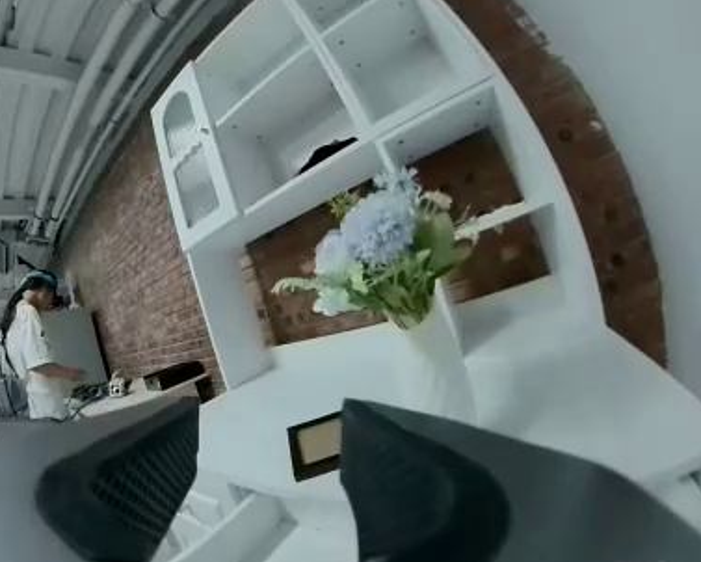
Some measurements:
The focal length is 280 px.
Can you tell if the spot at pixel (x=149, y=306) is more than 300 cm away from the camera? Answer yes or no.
No

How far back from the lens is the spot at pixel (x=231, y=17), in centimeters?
Its depth is about 94.3 cm.

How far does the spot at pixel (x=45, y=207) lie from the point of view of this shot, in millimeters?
Somewhere near 1496 mm.

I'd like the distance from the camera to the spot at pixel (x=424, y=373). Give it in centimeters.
26.7 cm.

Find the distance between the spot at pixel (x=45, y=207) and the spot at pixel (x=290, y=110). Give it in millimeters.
My estimate is 2610 mm.

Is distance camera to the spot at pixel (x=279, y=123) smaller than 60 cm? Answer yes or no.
No

